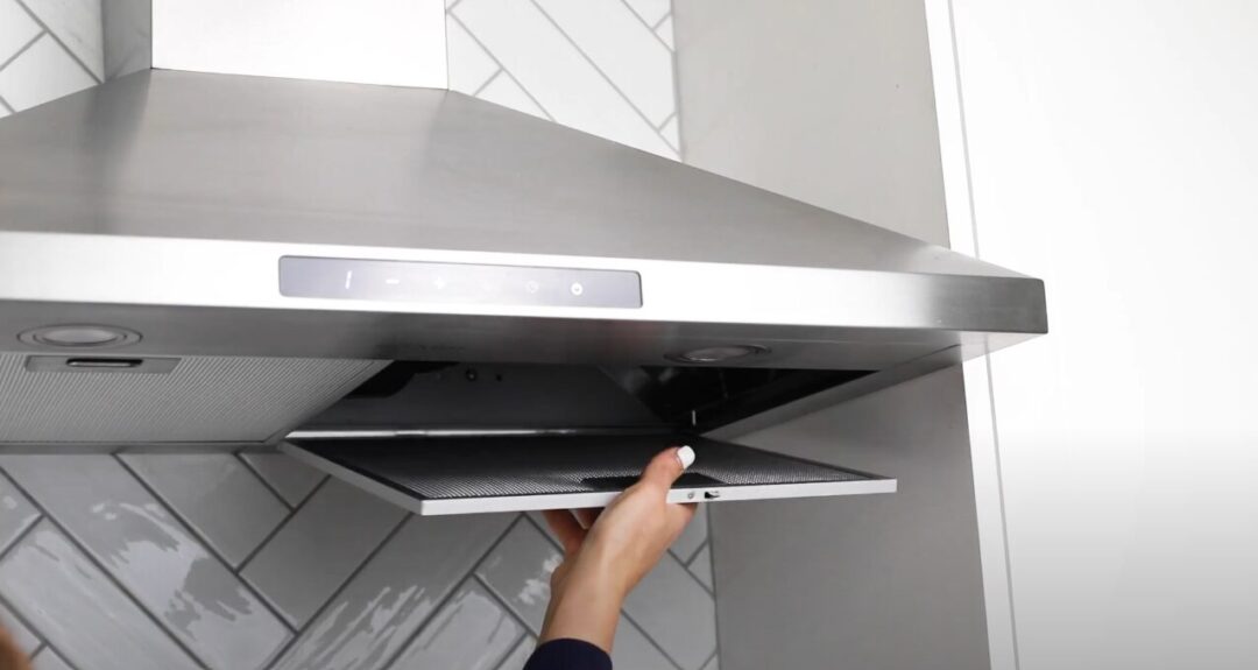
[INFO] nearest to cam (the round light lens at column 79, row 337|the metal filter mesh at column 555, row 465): the round light lens
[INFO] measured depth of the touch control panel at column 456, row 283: 1.0 metres
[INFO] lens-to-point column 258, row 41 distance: 1.3 metres
